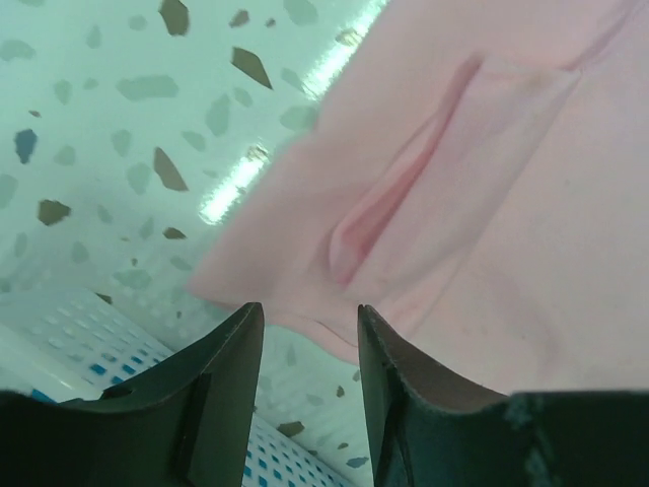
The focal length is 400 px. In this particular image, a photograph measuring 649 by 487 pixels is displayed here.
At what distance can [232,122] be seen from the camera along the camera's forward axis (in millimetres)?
216

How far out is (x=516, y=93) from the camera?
0.214 meters

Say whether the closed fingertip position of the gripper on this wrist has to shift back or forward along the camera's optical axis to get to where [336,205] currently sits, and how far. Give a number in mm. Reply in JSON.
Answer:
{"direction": "forward", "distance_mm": 82}

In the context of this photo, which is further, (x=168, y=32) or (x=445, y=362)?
(x=445, y=362)

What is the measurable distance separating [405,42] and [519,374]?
0.725ft

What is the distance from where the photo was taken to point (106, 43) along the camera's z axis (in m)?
0.204

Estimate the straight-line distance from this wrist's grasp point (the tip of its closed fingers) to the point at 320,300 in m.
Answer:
0.099

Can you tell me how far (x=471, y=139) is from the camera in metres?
0.221

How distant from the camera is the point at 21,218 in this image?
22.9cm

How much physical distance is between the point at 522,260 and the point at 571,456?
23.3 cm

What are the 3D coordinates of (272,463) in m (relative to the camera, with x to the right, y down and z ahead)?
(-0.036, 0.131, 0.237)

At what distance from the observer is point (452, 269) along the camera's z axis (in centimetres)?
24.2

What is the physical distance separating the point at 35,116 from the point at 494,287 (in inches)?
11.12

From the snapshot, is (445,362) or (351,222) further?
(445,362)

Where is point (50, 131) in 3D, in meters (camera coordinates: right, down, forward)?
(-0.155, -0.064, 0.215)

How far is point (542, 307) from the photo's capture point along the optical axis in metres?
0.251

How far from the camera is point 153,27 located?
202 mm

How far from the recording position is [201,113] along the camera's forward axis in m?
0.214

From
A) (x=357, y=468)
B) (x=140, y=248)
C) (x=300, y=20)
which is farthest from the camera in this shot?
(x=357, y=468)

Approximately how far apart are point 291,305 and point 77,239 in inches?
5.25

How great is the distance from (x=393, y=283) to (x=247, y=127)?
0.410ft

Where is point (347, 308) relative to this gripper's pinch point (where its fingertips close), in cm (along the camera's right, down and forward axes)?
(1.8, 1.5, 10.0)

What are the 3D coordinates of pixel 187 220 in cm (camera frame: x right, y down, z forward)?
(-8.4, -1.5, 23.1)

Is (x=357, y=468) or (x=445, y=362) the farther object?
(x=357, y=468)

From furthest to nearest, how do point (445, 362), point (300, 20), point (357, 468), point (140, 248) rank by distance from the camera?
point (357, 468) > point (445, 362) > point (140, 248) > point (300, 20)

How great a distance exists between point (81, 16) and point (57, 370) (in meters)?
0.175

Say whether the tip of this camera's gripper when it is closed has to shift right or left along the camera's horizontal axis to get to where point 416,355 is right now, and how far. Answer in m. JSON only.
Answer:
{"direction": "right", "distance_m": 0.029}
